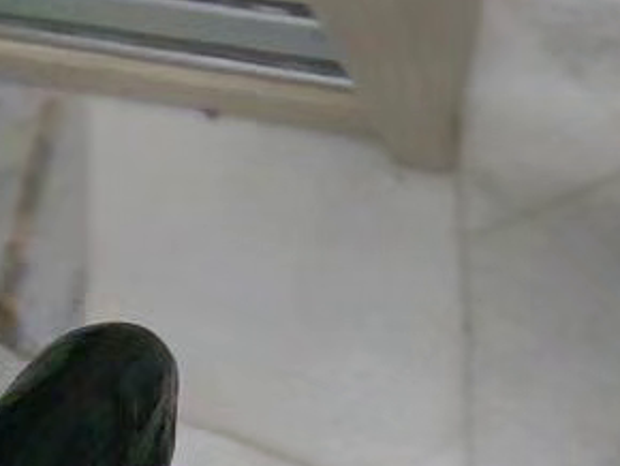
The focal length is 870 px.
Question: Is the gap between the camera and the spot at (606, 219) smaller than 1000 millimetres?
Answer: yes

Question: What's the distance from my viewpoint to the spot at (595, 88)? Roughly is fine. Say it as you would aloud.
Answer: six hundred fifty-one millimetres

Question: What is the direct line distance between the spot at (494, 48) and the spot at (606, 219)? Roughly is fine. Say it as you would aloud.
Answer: one hundred fifty-seven millimetres

